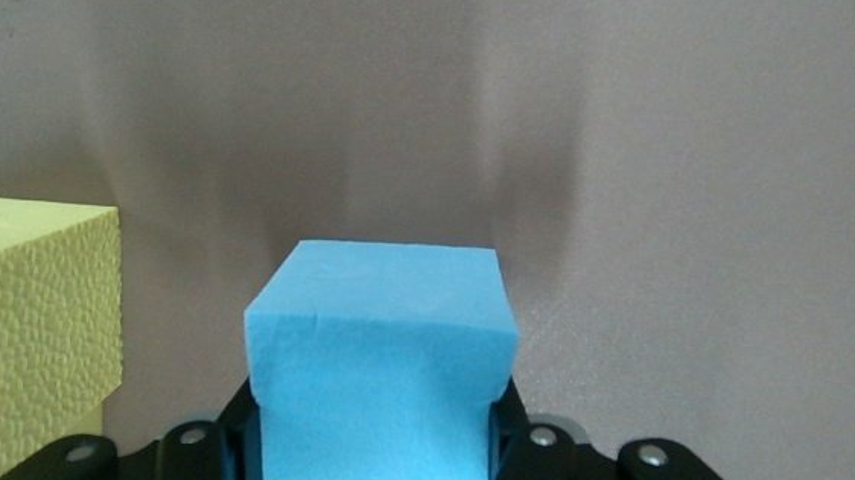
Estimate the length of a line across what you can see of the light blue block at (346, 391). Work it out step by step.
Physical size ≈ 5.5 cm
Opposite edges: (253, 391), (502, 391)
Size in the image = 502 - 253 = 249 px
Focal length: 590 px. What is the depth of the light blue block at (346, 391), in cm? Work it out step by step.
Depth = focal length × physical size / size in the image = 590 × 5.5 / 249 = 13.0 cm
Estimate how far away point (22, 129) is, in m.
0.18
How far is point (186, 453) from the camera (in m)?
0.11
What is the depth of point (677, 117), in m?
0.17
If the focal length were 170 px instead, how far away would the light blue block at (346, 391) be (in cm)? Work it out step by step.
Depth = focal length × physical size / size in the image = 170 × 5.5 / 249 = 3.8 cm
